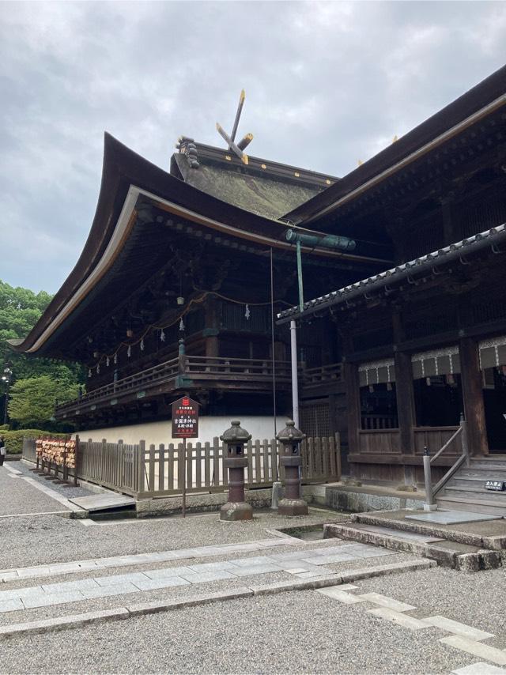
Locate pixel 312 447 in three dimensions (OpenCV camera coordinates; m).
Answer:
(1.37, 2.54, 11.97)

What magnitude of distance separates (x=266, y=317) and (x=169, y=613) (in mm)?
10944

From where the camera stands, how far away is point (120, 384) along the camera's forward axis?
17344 mm

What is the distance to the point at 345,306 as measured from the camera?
11.7 metres

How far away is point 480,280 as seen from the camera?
972 cm

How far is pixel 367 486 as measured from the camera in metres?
11.6

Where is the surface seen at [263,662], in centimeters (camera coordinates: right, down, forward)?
(6, 198, 317)

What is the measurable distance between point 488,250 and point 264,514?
612cm

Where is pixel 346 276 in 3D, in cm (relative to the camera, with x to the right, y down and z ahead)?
(263, -172, 1462)

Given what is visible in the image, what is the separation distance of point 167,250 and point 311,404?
5700 millimetres

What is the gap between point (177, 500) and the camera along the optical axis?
985cm

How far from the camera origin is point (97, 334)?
23406 mm

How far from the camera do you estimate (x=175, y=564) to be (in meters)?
5.70

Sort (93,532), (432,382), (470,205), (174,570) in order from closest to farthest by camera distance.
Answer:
(174,570), (93,532), (470,205), (432,382)

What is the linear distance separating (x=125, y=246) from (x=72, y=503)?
6.07 meters

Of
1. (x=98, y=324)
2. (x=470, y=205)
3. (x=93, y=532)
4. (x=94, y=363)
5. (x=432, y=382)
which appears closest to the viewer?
(x=93, y=532)

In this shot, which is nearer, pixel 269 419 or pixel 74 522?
pixel 74 522

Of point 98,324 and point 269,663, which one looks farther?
point 98,324

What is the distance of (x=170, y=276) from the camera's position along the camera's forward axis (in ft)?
49.7

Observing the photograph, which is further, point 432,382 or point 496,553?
point 432,382

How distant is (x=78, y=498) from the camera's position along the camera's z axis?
1109cm

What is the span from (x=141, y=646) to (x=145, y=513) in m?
6.41

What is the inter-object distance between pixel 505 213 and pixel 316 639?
915 cm
